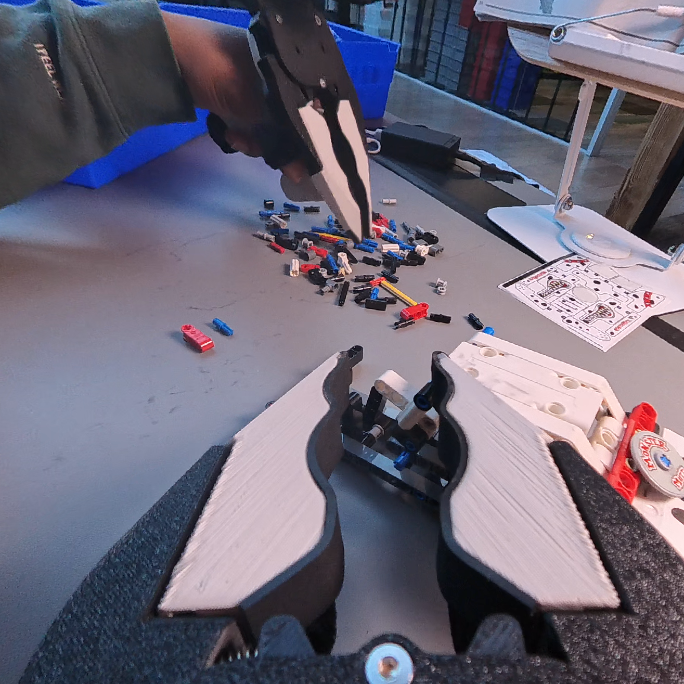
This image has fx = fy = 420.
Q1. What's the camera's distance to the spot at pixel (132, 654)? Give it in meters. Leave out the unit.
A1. 0.055

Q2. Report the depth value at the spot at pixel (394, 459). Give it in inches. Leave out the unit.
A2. 7.3

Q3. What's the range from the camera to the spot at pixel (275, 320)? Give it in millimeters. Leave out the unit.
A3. 308

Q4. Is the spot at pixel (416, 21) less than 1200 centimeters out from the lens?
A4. yep

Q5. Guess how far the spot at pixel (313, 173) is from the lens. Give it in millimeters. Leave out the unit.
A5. 344

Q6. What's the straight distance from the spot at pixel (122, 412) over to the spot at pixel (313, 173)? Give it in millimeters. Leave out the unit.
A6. 218

